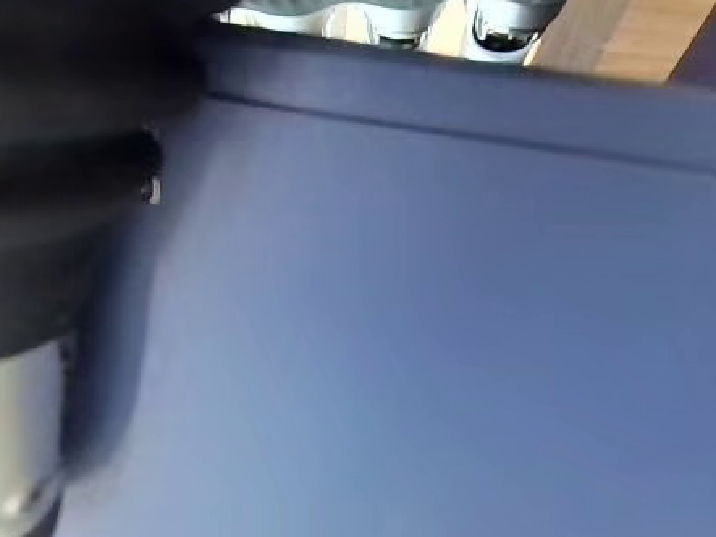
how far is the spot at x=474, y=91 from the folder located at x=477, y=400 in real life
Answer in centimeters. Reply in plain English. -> A straight line from the folder located at x=477, y=400 to the spot at x=474, y=91 would be 5.5 centimeters long.
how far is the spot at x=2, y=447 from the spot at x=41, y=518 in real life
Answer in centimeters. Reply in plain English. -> A straight line from the spot at x=41, y=518 to the spot at x=2, y=447 would be 3.6 centimeters long.
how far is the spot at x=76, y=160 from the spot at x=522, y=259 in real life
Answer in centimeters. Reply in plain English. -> A straight line from the spot at x=522, y=259 to the spot at x=76, y=160 would be 7.3 centimeters long.
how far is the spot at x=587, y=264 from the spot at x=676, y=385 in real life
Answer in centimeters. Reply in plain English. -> A straight line from the spot at x=676, y=385 to the spot at x=587, y=264 would be 2.4 centimeters long.
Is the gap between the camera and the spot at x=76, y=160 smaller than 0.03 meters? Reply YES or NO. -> NO
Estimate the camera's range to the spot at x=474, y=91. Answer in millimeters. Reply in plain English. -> The distance from the camera to the spot at x=474, y=91 is 77 millimeters.
